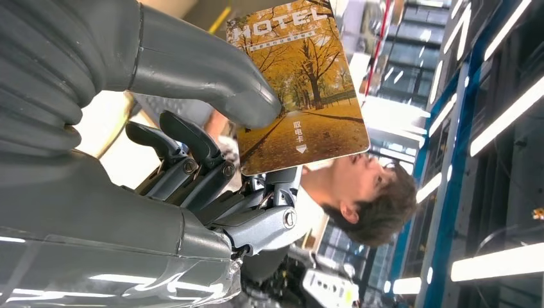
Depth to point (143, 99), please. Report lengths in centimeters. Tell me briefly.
The depth of point (143, 99) is 50.7 centimeters.

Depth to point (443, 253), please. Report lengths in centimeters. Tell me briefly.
The depth of point (443, 253) is 356.4 centimeters.

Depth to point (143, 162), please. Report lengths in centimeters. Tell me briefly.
The depth of point (143, 162) is 57.8 centimeters.

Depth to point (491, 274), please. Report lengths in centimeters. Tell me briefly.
The depth of point (491, 274) is 237.5 centimeters.

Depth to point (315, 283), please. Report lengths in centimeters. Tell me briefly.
The depth of point (315, 283) is 180.1 centimeters.

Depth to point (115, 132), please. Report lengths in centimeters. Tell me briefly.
The depth of point (115, 132) is 49.4 centimeters.

